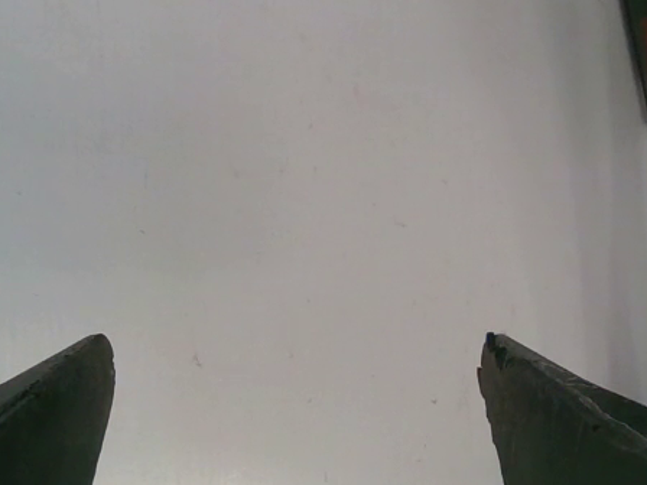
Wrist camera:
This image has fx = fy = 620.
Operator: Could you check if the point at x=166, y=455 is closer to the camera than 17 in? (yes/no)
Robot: yes
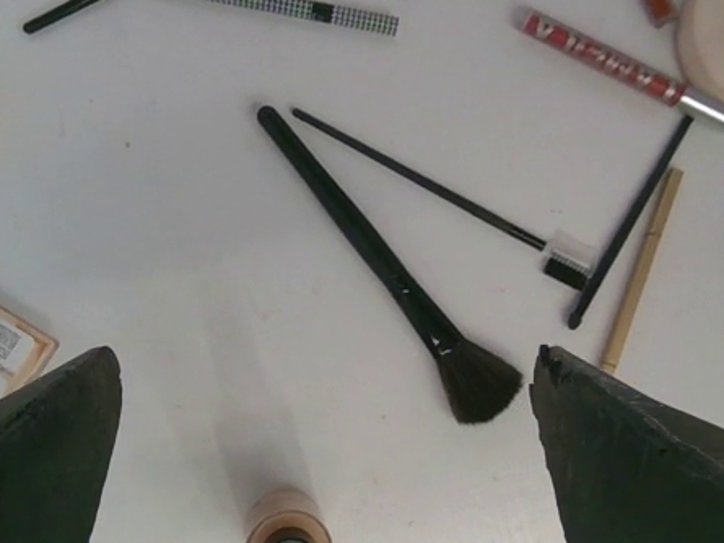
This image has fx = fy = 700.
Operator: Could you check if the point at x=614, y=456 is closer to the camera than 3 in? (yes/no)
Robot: no
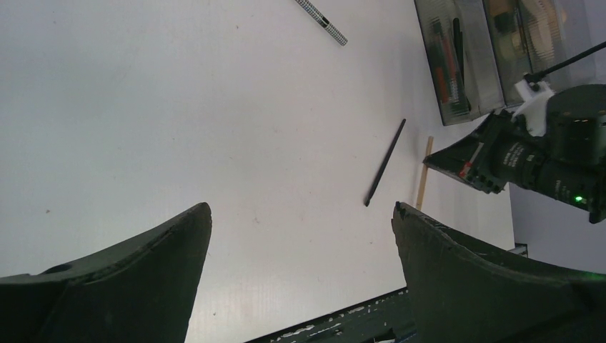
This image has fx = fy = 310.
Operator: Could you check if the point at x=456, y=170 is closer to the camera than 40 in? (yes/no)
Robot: yes
